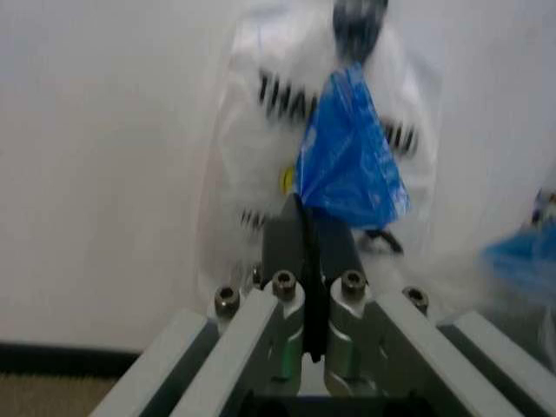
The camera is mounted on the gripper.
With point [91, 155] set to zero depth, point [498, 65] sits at 3.2 in.
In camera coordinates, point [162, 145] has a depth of 16.3 in.
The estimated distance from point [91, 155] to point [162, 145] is 3.9 in.
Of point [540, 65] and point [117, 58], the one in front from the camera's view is point [117, 58].
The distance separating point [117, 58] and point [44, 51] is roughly 3.3 in.
